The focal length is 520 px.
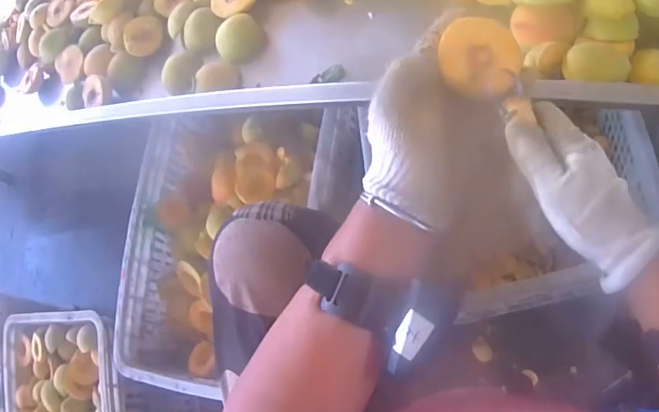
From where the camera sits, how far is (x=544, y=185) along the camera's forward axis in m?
0.31

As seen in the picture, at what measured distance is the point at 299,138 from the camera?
818 millimetres

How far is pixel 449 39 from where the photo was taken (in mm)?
376

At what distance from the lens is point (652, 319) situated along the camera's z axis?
0.30 metres

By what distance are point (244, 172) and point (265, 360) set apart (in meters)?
0.44

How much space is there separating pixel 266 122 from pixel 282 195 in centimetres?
14.6

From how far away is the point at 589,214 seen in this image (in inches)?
11.66

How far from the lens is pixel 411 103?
1.183 ft

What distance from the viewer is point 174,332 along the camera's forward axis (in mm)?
842

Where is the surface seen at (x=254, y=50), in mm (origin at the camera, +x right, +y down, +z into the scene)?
(-99, -191, 625)

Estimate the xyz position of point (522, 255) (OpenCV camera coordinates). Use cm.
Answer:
(25.0, 6.5, 64.1)

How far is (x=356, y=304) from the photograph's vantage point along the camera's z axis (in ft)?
1.15

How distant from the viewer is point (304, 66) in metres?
0.59

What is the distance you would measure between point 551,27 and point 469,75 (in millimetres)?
153

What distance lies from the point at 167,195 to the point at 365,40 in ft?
1.59

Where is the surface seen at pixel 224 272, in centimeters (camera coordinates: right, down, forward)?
(-9.6, 5.8, 46.2)
